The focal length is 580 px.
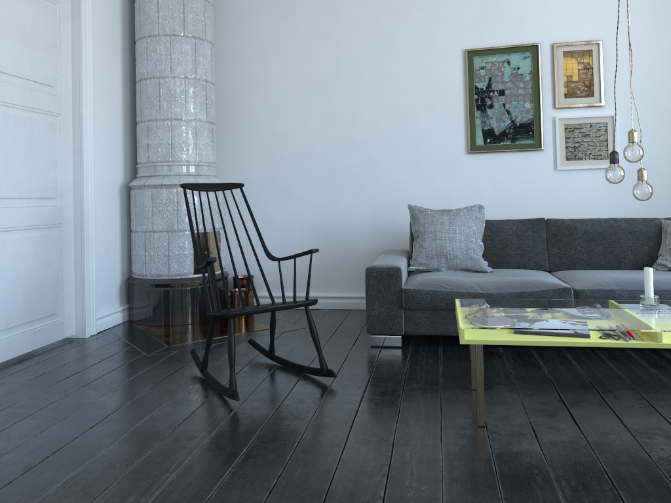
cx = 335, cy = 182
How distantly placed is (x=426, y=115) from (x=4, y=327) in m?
3.19

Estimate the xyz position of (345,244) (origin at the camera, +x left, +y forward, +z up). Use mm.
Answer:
(-76, 4645, -498)

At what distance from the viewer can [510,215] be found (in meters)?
4.42

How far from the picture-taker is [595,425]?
2222 mm

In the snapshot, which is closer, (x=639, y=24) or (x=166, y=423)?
(x=166, y=423)

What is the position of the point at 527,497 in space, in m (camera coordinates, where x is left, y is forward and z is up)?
(-0.57, 1.70, -0.93)

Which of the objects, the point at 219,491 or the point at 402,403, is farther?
the point at 402,403

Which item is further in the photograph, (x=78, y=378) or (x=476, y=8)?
(x=476, y=8)

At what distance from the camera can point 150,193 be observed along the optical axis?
13.8ft

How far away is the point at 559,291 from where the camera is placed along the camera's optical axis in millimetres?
3230

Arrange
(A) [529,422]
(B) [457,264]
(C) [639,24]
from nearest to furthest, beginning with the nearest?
(A) [529,422] < (B) [457,264] < (C) [639,24]

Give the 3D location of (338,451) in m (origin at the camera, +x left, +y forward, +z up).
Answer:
(-0.01, 2.05, -0.95)

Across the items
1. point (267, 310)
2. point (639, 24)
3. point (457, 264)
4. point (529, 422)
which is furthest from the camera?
point (639, 24)

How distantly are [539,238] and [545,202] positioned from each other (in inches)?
18.9

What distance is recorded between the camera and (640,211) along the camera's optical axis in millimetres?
4261

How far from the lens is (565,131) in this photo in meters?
4.36

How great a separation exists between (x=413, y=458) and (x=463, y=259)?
1939 millimetres

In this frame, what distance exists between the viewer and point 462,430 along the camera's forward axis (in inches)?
86.8

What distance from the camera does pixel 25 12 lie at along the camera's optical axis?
3482 mm

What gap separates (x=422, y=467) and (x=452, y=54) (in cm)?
332

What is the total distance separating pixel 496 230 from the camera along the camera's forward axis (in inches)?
160

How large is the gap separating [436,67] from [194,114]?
191cm

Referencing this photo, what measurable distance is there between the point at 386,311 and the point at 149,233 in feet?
6.21
